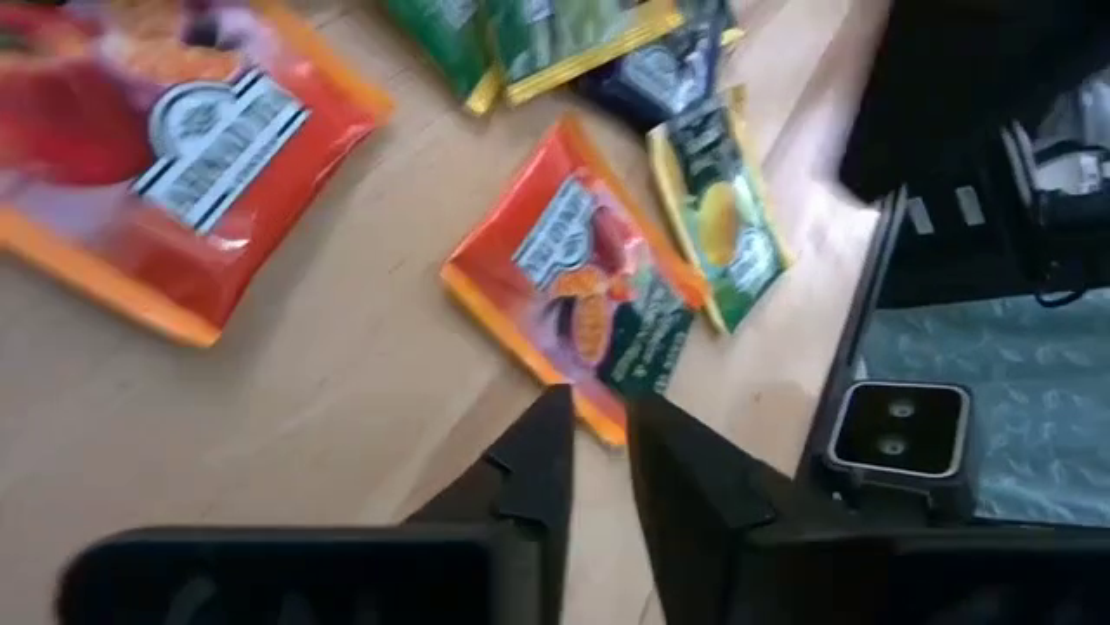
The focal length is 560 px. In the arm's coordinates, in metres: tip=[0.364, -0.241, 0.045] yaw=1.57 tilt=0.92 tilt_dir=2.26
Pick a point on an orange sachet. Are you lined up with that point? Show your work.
Orange sachet: at (581, 287)
Spot straight below the gripper: (500, 415)
Gap right in the picture ≈ 0.025 m
Gap up in the picture ≈ 0.035 m
Picture right, in the arm's axes = (cos(yaw), sin(yaw)) = (cos(1.57), sin(1.57)) = (0.001, 1.000)
Picture up, in the arm's axes = (-sin(yaw), cos(yaw)) = (-1.000, 0.001)
Move = gap right × picture right + gap up × picture up = 0.025 × (0.001, 1.000) + 0.035 × (-1.000, 0.001) = (-0.035, 0.025) m
Target = tip + move = (0.364, -0.241) + (-0.035, 0.025) = (0.329, -0.216) m
Length of the move = √((-0.035)² + 0.025²) = 0.043 m
Lined up (within 0.02 m)? 0.043 ≥ 0.02, so no
